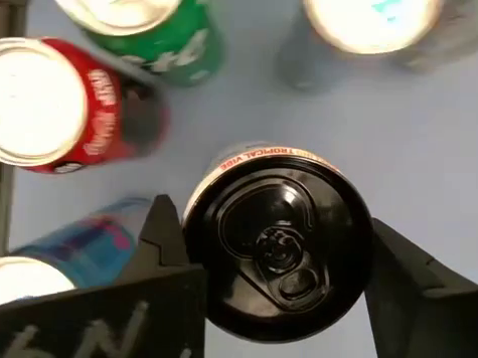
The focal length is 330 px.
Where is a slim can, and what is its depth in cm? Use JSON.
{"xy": [57, 116], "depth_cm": 14.1}
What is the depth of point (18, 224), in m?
0.263
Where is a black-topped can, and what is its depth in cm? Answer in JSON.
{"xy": [279, 231], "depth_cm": 9.1}
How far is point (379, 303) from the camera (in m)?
0.088
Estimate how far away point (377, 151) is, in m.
0.270
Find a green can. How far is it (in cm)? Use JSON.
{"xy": [158, 30], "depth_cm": 13.8}
